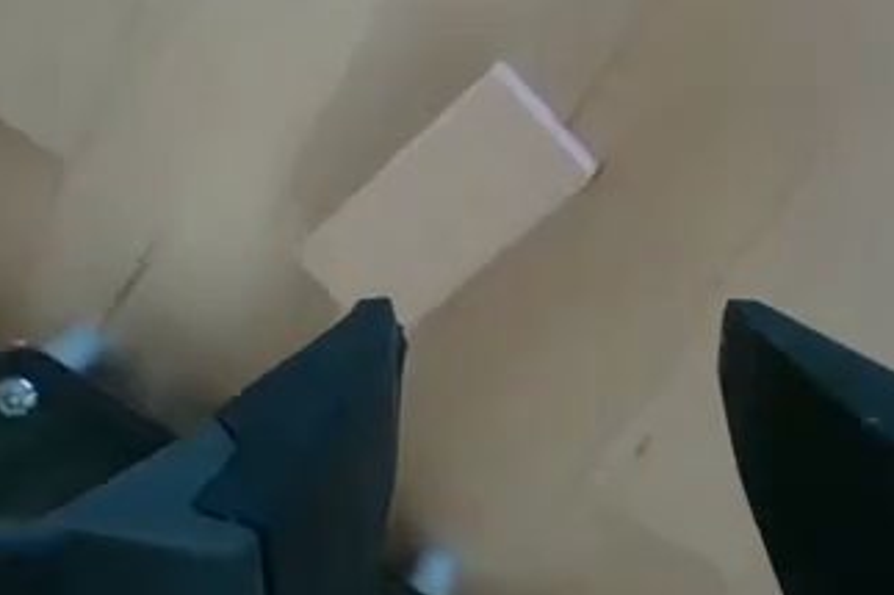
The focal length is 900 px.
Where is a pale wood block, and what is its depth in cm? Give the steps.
Pixel: (452, 231)
Edge pixels: (341, 305), (552, 113)
Apparent span = √((552 − 341)² + (305 − 113)²) = 285 px
Actual span ≈ 6.5 cm
Depth = focal length × actual span ÷ apparent span = 900 × 6.5 ÷ 285 = 20.5 cm
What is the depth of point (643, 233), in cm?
19.6
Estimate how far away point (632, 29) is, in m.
0.185
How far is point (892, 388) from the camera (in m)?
0.082
